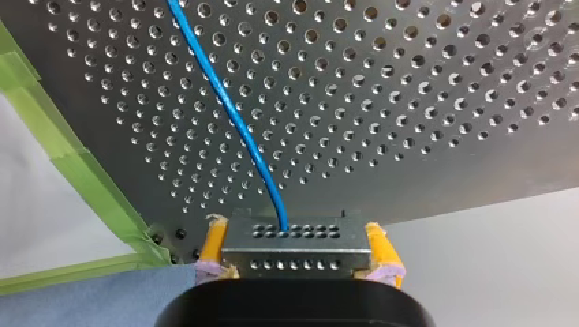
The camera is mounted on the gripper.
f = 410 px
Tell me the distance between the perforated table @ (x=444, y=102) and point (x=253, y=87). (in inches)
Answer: 5.3 inches
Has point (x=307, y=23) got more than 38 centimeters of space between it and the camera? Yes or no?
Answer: No.
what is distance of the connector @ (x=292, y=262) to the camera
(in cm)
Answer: About 11.1 centimeters from the camera.
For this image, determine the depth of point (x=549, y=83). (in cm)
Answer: Somewhere near 26.9 centimeters.
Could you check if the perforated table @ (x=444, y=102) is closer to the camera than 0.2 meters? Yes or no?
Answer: No.
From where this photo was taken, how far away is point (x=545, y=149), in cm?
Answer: About 29.7 centimeters.
